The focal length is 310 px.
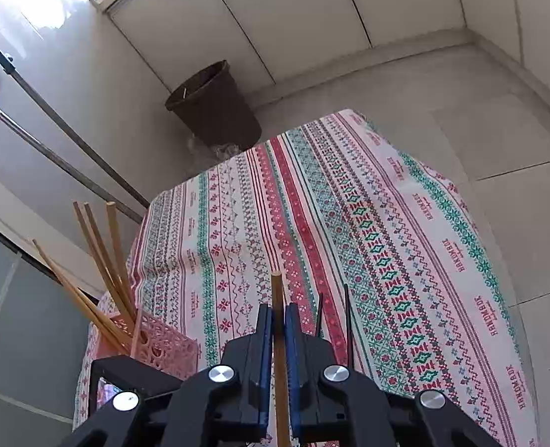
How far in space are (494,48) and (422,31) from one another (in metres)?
0.280

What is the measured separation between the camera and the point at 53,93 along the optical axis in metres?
0.629

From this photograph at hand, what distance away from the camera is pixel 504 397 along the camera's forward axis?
6.39 inches

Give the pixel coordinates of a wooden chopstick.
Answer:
(280,387)

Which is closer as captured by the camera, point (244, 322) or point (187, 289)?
point (244, 322)

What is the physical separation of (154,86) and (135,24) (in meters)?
0.276

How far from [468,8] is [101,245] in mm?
1238

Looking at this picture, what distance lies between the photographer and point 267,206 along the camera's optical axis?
423mm

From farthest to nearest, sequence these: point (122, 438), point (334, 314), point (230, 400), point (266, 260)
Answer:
point (266, 260), point (334, 314), point (230, 400), point (122, 438)

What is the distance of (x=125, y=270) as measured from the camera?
0.860 feet

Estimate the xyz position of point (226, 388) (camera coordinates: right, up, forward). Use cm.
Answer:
(-1.3, -4.4, 7.3)

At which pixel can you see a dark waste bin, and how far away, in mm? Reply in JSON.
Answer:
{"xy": [213, 106], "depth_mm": 915}

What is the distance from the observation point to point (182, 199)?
556 millimetres

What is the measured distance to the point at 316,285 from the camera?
323 mm

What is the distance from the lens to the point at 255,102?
1193 millimetres

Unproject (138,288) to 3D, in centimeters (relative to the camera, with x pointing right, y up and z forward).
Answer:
(-22.8, -10.6, 47.0)

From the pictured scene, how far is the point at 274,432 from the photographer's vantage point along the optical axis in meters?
0.240

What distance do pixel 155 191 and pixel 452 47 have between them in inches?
47.90

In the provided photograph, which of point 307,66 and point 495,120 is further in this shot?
point 307,66
